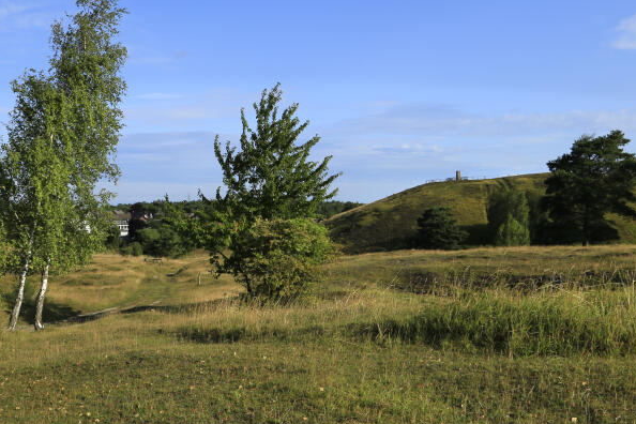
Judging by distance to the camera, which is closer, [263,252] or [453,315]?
[453,315]

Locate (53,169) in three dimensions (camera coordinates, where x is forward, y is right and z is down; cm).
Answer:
(2448, -1258, -201)

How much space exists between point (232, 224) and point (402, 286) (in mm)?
13776

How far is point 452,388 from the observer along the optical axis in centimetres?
979

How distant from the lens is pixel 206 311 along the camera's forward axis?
2251 cm

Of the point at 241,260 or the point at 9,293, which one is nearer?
the point at 241,260

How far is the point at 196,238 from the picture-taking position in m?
25.4

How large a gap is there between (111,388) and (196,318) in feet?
28.8

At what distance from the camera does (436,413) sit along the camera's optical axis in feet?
28.3

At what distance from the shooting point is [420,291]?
32.0 m

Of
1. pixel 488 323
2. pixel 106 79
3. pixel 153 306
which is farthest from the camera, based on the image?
pixel 153 306

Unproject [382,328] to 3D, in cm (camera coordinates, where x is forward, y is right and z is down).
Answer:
(1481, 164, 300)

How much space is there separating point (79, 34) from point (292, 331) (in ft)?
70.9

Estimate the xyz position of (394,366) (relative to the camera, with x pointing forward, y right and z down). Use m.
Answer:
(11.32, 1.47, 3.04)

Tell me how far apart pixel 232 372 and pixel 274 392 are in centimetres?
182

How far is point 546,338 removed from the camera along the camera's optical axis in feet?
40.6

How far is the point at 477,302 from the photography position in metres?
14.4

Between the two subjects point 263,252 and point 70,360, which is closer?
point 70,360

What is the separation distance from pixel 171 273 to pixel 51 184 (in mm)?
38296

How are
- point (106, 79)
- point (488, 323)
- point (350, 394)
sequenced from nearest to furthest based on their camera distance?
point (350, 394)
point (488, 323)
point (106, 79)

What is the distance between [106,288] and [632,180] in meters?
66.3

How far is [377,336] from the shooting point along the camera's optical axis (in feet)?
46.5

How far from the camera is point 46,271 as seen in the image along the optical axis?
89.8 feet
